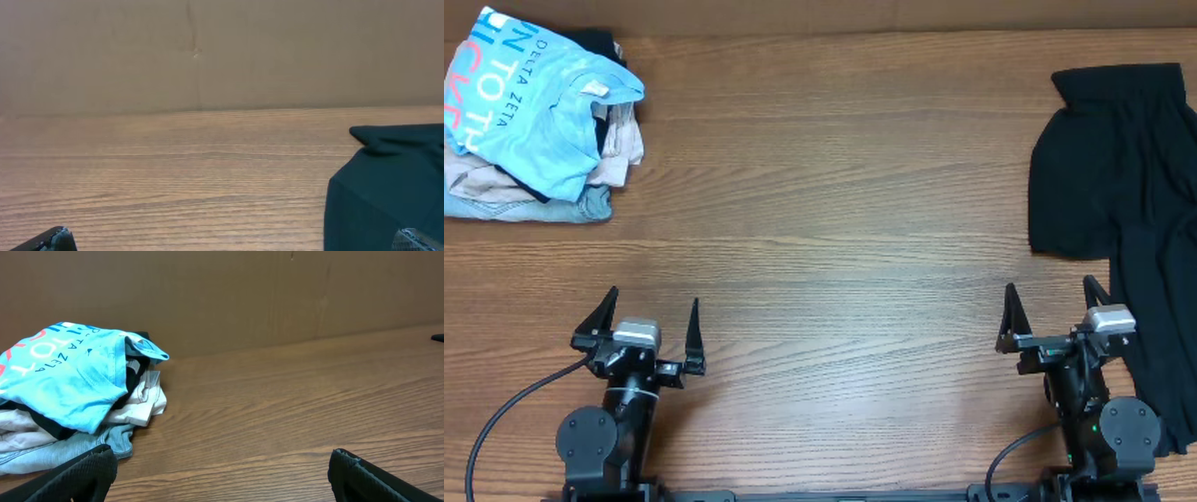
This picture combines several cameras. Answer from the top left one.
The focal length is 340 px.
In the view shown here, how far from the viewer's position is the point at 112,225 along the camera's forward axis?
385 millimetres

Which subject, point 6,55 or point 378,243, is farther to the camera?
point 6,55

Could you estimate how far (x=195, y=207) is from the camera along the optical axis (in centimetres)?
40.0

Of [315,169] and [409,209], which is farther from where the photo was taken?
[315,169]

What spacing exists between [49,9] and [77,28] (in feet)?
0.180

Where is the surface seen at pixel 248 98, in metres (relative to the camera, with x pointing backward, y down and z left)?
(-0.631, -0.050, -0.050)

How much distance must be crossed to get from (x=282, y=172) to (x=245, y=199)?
0.234ft

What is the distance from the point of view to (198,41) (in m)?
0.588

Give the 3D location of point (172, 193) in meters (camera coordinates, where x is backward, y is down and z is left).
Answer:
(-0.429, 0.085, 0.062)

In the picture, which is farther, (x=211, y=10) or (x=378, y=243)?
(x=211, y=10)

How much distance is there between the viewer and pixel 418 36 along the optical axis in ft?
1.774

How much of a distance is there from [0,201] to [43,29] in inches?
12.39

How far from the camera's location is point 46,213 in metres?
0.414

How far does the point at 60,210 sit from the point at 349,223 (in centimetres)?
33.8

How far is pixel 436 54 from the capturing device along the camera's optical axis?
1.812 feet

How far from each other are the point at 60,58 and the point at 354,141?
21.16 inches

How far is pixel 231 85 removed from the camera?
24.45 inches

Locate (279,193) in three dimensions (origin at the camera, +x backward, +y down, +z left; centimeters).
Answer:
(-40.7, 8.2, -7.0)

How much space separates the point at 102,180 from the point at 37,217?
3.51 inches

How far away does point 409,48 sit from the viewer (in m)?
0.553

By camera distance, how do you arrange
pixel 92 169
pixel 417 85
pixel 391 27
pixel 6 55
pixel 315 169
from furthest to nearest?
pixel 6 55 → pixel 417 85 → pixel 391 27 → pixel 92 169 → pixel 315 169

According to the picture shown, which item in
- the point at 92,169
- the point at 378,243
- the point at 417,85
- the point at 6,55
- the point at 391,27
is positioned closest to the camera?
the point at 378,243

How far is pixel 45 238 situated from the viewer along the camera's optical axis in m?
0.084
